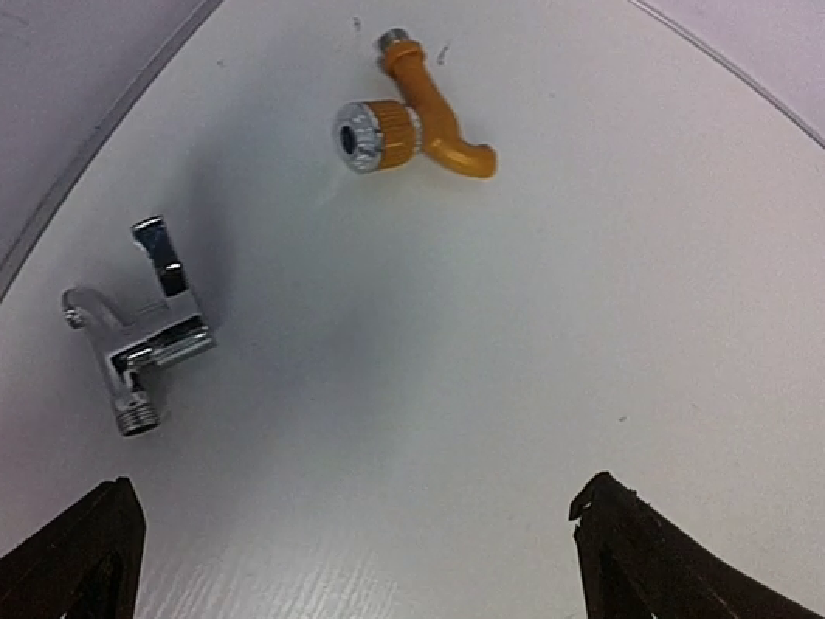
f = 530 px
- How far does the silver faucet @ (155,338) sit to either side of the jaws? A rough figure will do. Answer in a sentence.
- Relative to the jaws, the side-to-side position of the silver faucet @ (155,338) is 4 inches to the left.
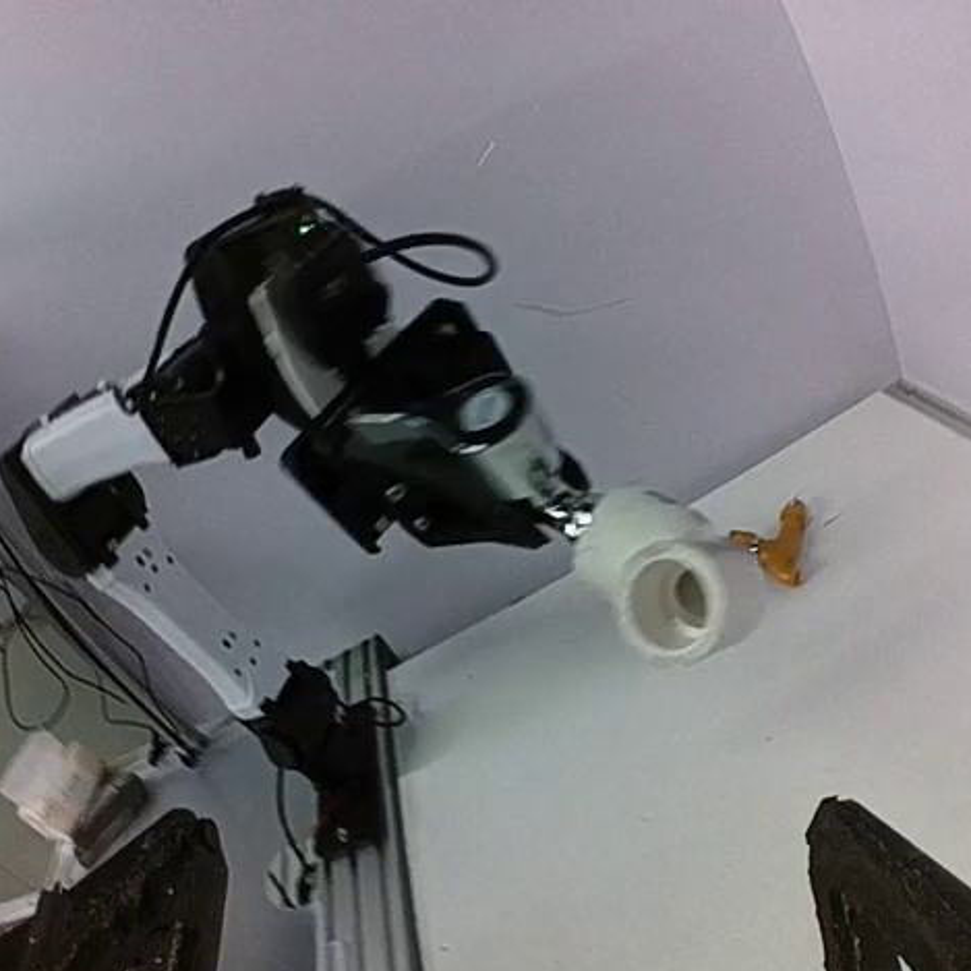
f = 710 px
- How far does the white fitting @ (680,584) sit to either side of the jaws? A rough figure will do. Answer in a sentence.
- Relative to the jaws, the side-to-side position of the white fitting @ (680,584) is 2 inches to the right.
